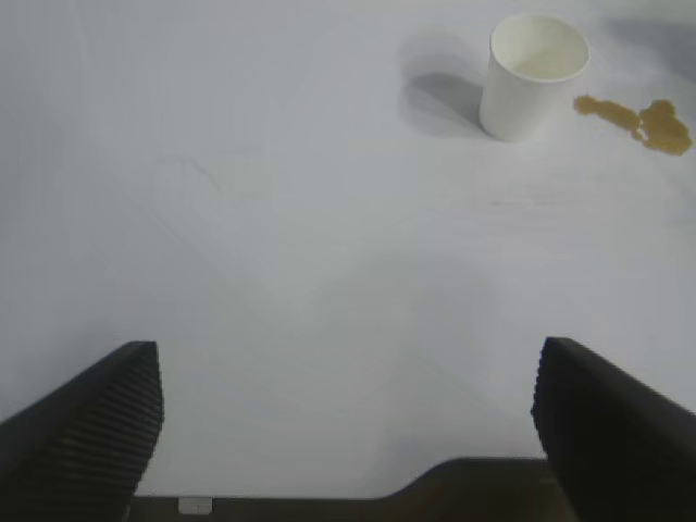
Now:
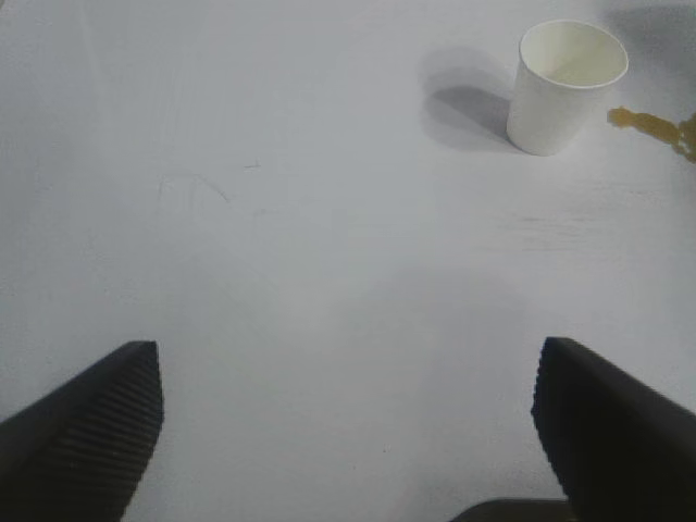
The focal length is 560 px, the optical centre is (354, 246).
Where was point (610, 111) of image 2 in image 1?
[576, 98]
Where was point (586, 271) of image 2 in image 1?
[548, 252]
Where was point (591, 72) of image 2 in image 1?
[557, 64]
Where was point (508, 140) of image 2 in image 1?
[480, 127]
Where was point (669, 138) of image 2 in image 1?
[629, 125]
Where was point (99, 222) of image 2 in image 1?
[92, 205]
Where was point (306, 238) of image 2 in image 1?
[289, 221]
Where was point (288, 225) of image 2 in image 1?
[272, 209]
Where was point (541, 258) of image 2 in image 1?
[506, 240]
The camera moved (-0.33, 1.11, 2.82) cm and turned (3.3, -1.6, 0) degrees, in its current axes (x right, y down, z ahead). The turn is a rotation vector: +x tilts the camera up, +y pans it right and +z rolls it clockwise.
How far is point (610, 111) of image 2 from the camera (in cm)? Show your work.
In image 1: (576, 98)
Lens distortion: small
Corrected for the turn = (576, 98) rotated by (-3.3, 1.6, 0) degrees = (591, 131)
Parallax in y = 131 − 111 = 20 px
Pixels from centre = 131 − 246 = -115 px
Depth = (focal length × move down − pixels from centre × move ahead) / parallax = (560 × 1.11 − (-115) × 2.82) / 20 = (621.6 − (-324.3)) / 20 = 945.9 / 20 = 47.3 cm
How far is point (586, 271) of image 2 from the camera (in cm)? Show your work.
In image 1: (548, 252)
Lens distortion: small
Corrected for the turn = (548, 252) rotated by (-3.3, 1.6, 0) degrees = (566, 285)
Parallax in x = 566 − 586 = -20 px
Pixels from centre = 566 − 354 = 212 px
Depth = (focal length × move right − pixels from centre × move ahead) / parallax = (560 × (-0.33) − 212 × 2.82) / (-20) = (-184.8 − 597.84) / (-20) = -782.64 / (-20) = 39.1 cm
